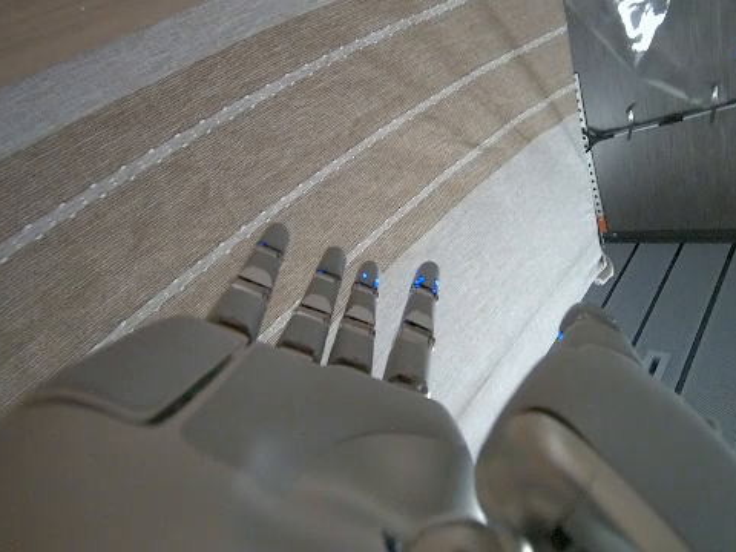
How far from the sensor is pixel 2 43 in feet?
0.793

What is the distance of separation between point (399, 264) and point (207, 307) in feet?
0.880

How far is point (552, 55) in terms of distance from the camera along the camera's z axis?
2.249ft

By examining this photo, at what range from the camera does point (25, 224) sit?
0.290 metres

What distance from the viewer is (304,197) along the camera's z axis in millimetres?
427

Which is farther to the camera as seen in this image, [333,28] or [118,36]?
[333,28]

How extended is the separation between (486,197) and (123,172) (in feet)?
1.730

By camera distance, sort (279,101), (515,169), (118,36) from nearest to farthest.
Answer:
(118,36) < (279,101) < (515,169)

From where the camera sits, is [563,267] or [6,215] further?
[563,267]

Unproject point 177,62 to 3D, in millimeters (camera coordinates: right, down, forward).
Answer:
(-192, -199, 349)

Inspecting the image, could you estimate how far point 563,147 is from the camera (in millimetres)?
726

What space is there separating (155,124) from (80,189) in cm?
8.7

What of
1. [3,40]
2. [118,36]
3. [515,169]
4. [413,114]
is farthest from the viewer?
[515,169]

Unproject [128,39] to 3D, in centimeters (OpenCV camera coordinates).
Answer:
(-22.6, -20.5, 32.7)

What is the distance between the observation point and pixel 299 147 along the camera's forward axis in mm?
421

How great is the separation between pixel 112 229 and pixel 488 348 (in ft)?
1.942

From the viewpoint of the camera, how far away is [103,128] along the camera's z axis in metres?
0.317

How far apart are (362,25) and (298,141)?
7.18 inches

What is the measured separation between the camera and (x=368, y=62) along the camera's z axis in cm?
46.9

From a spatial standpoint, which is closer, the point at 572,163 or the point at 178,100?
the point at 178,100

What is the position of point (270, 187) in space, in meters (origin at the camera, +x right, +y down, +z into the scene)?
(-0.115, -0.096, 0.403)

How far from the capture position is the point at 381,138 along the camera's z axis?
1.589ft

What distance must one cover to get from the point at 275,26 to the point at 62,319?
358 millimetres
